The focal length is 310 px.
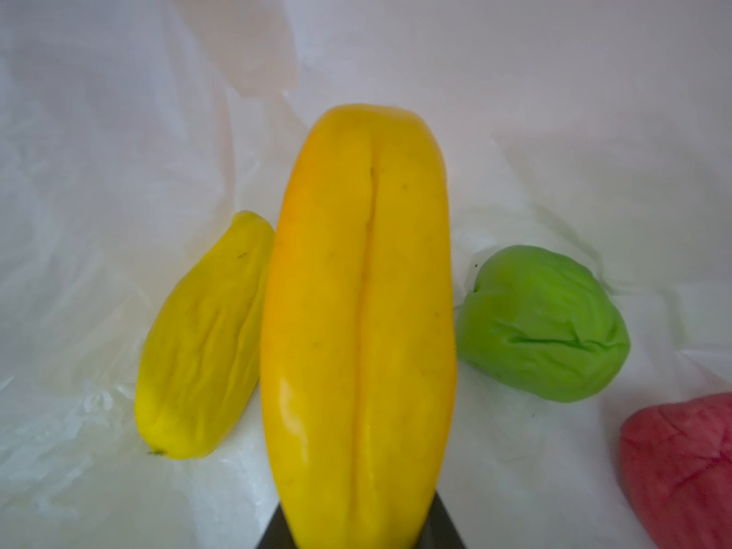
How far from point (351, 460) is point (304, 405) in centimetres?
1.4

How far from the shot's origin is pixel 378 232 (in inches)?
2.72

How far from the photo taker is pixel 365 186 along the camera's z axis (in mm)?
72

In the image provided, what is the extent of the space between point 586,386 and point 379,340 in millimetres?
126

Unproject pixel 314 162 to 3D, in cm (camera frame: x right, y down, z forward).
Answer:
(-1.2, -2.5, 7.4)

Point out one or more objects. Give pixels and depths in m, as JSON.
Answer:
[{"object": "long yellow fruit", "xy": [357, 309], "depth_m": 0.065}, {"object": "plastic bag", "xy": [71, 190], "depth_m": 0.254}]

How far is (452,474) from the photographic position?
0.151 meters

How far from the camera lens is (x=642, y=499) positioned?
0.134 metres

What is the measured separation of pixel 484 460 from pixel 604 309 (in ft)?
0.291

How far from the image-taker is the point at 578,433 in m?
0.164

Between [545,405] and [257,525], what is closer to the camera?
[257,525]

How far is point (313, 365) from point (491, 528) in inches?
5.55

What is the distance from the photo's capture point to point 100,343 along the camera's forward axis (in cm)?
18.4

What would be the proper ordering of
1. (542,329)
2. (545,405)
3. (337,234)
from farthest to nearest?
(545,405) > (542,329) > (337,234)

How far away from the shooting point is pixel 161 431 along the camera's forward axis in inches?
5.08

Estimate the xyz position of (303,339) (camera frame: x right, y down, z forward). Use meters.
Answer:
(-0.013, 0.013, 0.062)

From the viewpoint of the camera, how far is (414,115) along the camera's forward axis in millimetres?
86

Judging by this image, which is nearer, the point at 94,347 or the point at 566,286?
the point at 566,286
